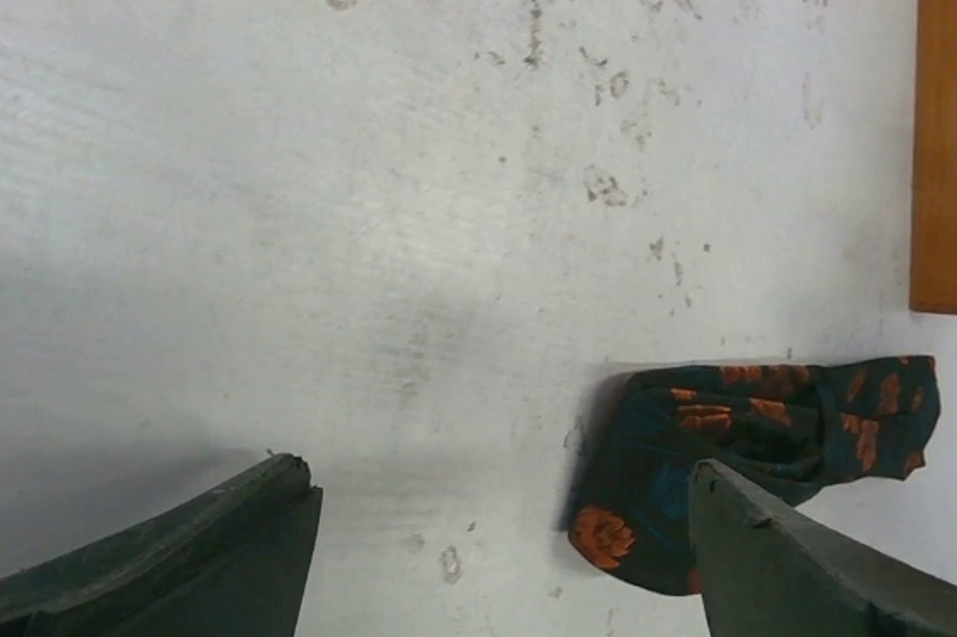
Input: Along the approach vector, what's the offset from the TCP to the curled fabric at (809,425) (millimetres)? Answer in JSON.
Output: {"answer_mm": 91}
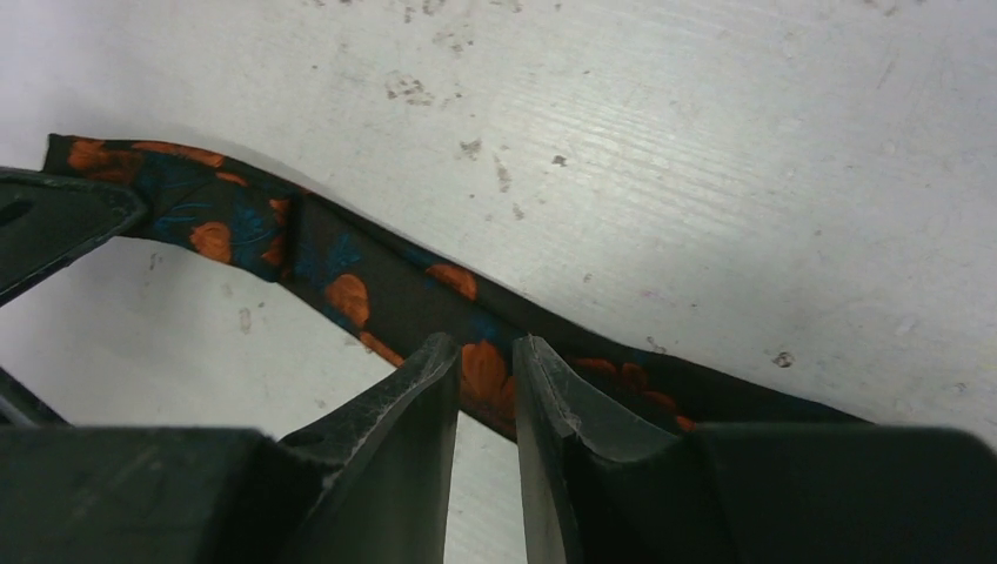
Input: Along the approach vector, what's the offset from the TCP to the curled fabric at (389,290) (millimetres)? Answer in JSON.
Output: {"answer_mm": 38}
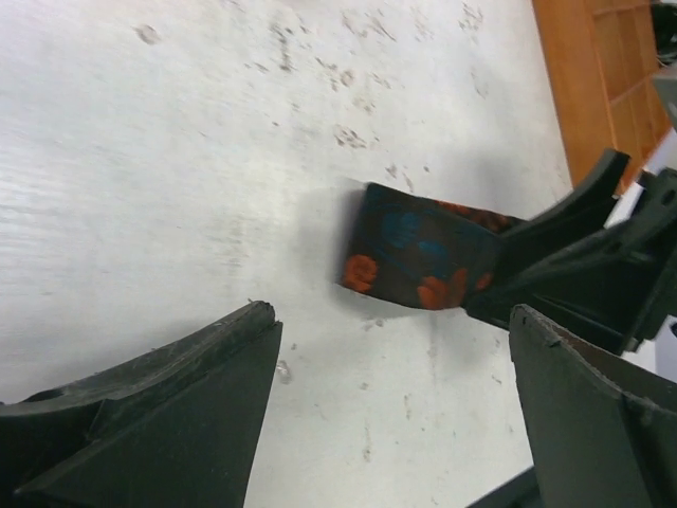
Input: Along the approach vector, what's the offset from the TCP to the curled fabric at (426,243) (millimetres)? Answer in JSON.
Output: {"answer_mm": 64}
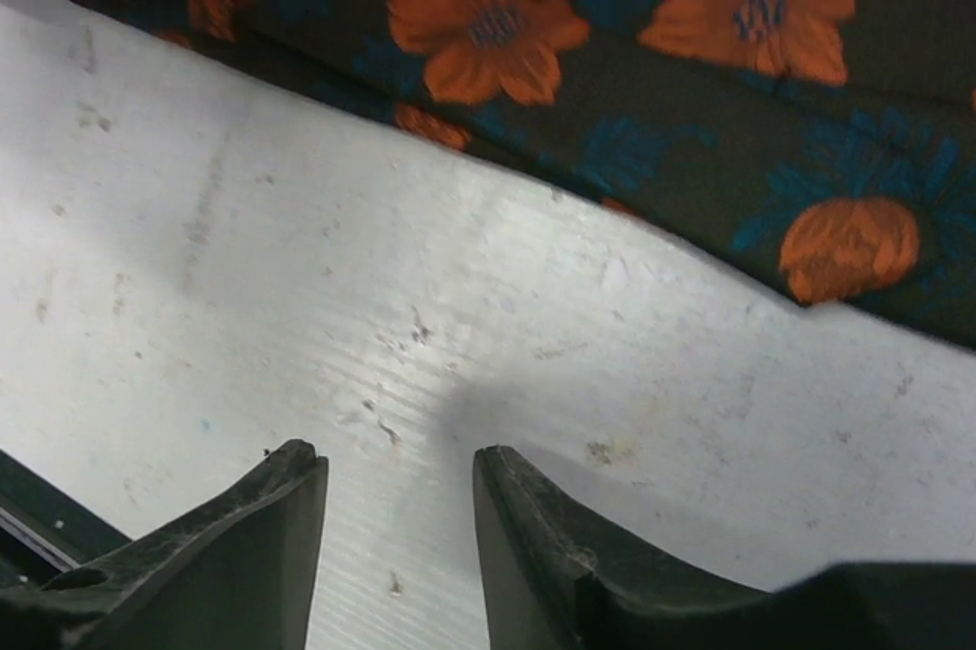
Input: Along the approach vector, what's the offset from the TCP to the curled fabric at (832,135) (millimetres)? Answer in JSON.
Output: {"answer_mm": 41}
